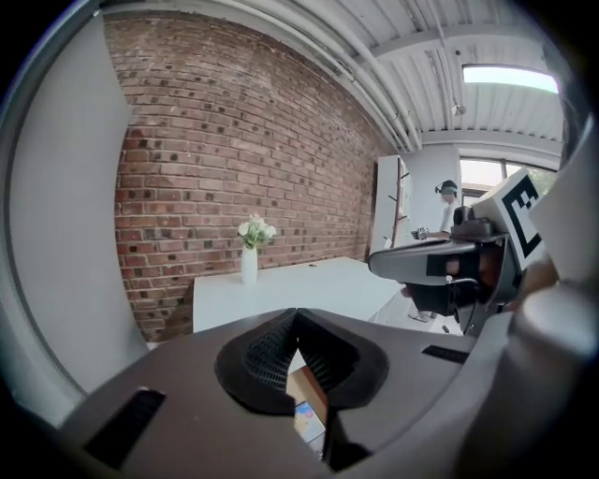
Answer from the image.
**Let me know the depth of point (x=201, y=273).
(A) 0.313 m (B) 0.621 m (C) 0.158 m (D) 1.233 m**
B

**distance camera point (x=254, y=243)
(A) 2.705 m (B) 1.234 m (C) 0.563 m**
C

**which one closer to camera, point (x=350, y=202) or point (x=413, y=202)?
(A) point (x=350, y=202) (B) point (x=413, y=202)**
A

